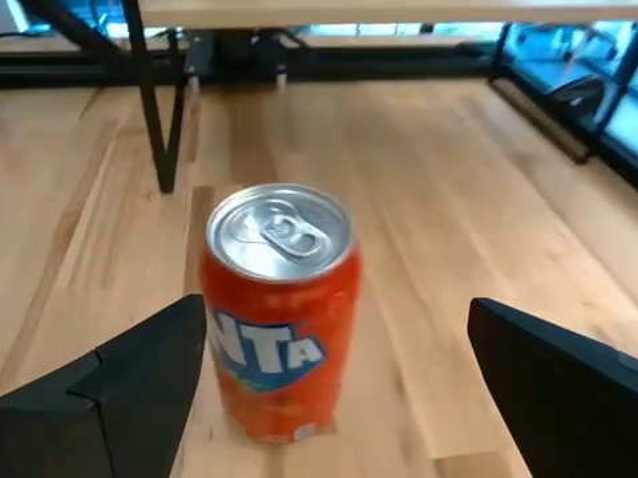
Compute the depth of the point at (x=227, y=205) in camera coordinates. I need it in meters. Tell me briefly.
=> 0.166 m from the camera.
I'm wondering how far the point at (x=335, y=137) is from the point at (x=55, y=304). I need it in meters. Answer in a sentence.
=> They're about 0.303 m apart.
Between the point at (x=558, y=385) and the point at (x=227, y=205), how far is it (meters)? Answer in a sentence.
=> They're about 0.124 m apart.
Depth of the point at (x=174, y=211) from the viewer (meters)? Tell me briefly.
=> Roughly 0.354 m from the viewpoint.
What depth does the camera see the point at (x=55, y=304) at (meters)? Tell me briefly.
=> Looks like 0.277 m.
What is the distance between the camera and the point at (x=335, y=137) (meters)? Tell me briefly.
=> About 0.457 m from the camera.
